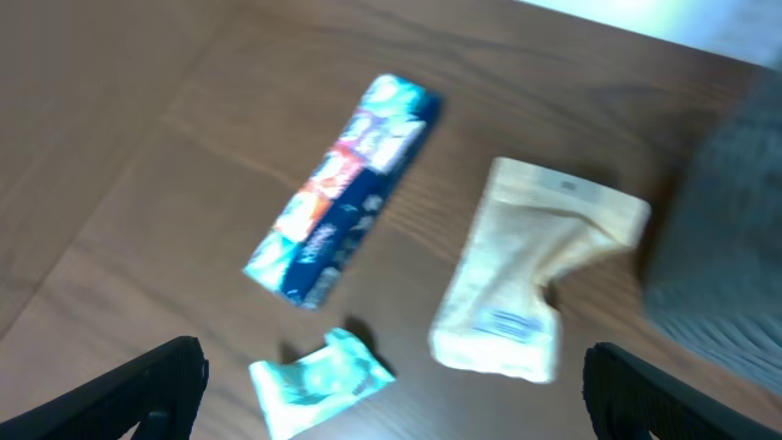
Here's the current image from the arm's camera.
Q1. If a strip of tape covers one side edge of the picture far enough to hide the beige pouch but not the blue tissue pack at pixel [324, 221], which edge is it on: left or right?
[A] left [B] right
A1. B

Q2. Tearing strips off a print of this image starting at its bottom, which of the teal packet at pixel [308, 389] or the beige pouch is torn away first?
[A] the beige pouch [B] the teal packet
A2. B

Q3. Which way, left or right, should you tell someone standing behind the camera and facing the same way to turn so the beige pouch is straight ahead?
[A] right [B] left
A3. A

